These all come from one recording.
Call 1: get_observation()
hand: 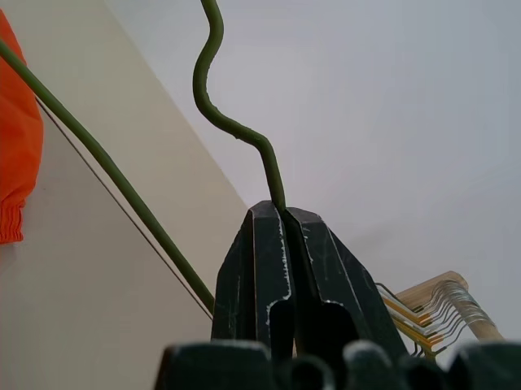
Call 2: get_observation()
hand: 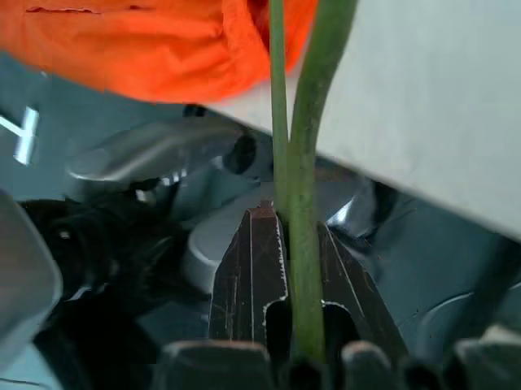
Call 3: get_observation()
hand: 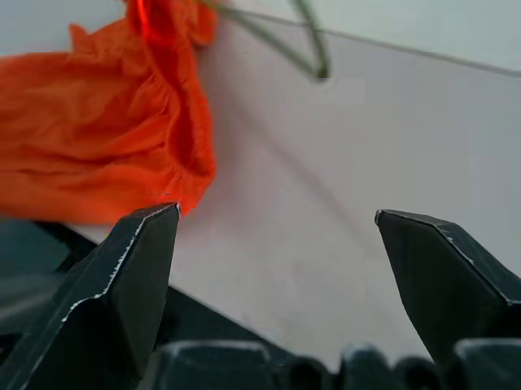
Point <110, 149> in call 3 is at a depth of 335 mm.
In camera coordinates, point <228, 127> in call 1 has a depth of 90 mm.
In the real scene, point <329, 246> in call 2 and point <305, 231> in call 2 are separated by 6 mm, point to point.
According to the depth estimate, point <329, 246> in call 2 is 70 mm from the camera.
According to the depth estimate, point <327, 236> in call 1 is 71 mm from the camera.
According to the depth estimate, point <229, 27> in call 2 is 186 mm from the camera.
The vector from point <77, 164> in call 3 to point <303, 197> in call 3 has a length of 236 mm.
